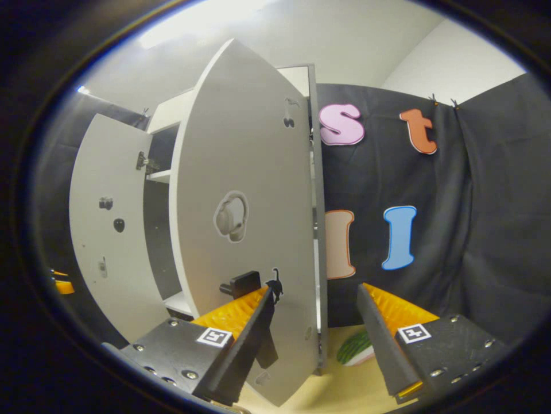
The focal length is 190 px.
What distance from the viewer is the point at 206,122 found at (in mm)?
132

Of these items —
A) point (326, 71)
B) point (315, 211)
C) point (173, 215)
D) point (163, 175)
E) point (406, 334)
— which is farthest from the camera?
point (326, 71)

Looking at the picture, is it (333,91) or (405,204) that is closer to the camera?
(405,204)

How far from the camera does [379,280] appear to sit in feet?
2.10

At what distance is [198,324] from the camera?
0.270 feet

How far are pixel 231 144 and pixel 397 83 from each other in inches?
89.90

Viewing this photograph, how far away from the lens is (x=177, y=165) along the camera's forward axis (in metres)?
0.11

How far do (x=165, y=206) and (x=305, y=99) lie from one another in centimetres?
55.0

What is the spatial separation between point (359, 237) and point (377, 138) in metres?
0.48

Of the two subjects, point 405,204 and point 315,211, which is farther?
point 405,204

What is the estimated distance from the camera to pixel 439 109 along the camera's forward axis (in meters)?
0.56

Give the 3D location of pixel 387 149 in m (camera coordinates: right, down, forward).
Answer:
(0.453, -0.283, 0.630)

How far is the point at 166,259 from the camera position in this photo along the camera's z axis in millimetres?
527

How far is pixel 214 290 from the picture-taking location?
131mm

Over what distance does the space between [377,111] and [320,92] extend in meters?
0.29

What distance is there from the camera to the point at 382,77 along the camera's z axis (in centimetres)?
151.3

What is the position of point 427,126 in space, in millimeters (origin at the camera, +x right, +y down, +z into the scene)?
(703, -465, 582)
